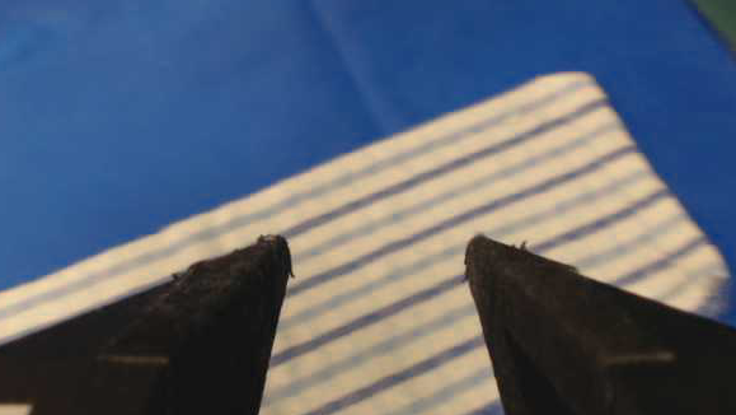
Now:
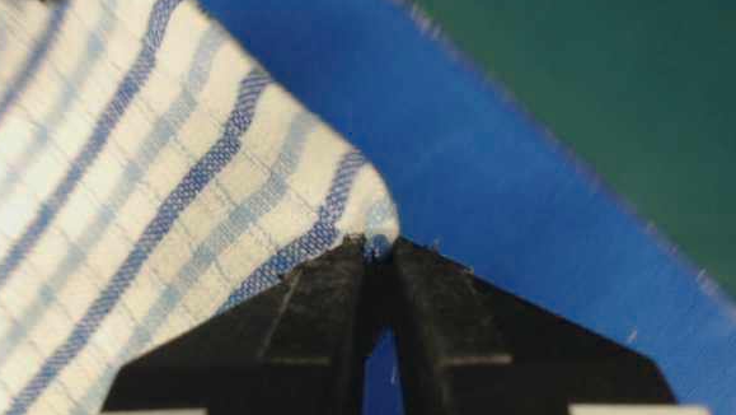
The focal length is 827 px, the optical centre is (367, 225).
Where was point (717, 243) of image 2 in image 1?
out of view
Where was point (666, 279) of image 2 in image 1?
out of view
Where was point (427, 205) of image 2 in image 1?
out of view
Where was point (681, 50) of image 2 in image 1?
out of view
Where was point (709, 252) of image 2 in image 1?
out of view
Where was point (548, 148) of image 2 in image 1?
out of view
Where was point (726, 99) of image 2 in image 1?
out of view
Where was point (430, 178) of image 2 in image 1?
out of view
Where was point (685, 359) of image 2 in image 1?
out of view
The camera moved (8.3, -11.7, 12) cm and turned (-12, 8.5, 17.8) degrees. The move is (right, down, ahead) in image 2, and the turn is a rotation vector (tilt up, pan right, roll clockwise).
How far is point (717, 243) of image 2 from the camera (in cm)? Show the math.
Same point in image 1: out of view, so can't triangulate
Depth by eye ≈ 23.2 cm
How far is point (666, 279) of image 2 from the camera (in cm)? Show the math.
Same point in image 1: out of view, so can't triangulate
Depth by eye ≈ 23.0 cm
